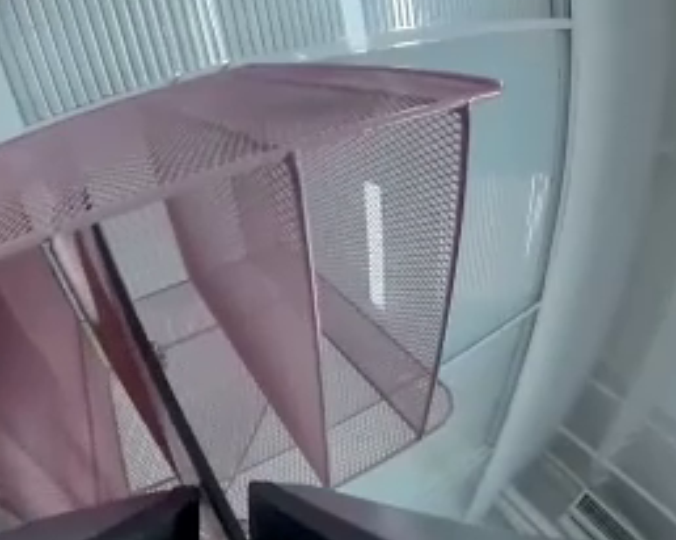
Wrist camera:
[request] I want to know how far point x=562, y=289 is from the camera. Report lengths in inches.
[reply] Roughly 68.5 inches.
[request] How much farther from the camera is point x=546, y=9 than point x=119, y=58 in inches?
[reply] Estimated 21.2 inches.
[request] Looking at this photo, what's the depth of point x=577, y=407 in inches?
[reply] 110.2 inches, roughly.
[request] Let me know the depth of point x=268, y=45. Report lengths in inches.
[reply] I'd say 26.9 inches.
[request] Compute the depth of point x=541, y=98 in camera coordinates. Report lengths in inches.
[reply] Somewhere near 47.1 inches.
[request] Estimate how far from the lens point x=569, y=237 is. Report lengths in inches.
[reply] About 62.7 inches.
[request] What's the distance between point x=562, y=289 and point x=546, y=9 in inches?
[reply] Somewhere around 43.9 inches.
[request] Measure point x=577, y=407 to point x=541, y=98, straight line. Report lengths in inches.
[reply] The distance is about 97.2 inches.
